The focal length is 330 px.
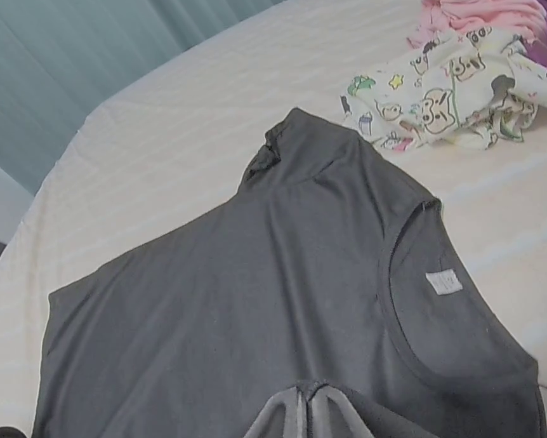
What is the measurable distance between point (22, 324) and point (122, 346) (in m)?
0.355

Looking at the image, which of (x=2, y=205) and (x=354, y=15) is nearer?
(x=354, y=15)

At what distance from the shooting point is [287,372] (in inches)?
10.81

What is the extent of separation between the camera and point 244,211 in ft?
1.406

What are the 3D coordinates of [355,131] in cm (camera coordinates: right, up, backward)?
(10.2, 11.0, -39.7)

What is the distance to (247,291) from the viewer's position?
0.351m

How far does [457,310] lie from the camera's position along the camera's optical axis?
23.8 centimetres

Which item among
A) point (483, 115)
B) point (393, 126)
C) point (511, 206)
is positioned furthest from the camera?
point (393, 126)

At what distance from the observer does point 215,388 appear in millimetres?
297

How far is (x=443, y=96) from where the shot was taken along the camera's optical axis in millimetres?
314

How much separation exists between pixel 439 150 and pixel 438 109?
49mm

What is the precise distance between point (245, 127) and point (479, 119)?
0.386 m

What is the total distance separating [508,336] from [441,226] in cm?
11.6

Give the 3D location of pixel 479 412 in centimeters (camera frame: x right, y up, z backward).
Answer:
(14.3, -13.7, -18.4)

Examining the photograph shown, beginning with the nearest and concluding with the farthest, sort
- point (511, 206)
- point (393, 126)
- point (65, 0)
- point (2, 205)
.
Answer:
point (511, 206) → point (393, 126) → point (65, 0) → point (2, 205)

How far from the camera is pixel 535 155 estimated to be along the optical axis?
27.9 cm

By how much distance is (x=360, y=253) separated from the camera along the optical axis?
312mm

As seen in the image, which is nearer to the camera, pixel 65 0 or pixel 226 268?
pixel 226 268

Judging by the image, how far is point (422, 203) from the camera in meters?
0.298

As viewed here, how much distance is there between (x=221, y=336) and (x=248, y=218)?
152 mm

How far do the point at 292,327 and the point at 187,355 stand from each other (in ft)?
0.411

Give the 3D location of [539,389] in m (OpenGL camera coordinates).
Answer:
(0.184, -0.120, -0.171)

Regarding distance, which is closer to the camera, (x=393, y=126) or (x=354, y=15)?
(x=393, y=126)
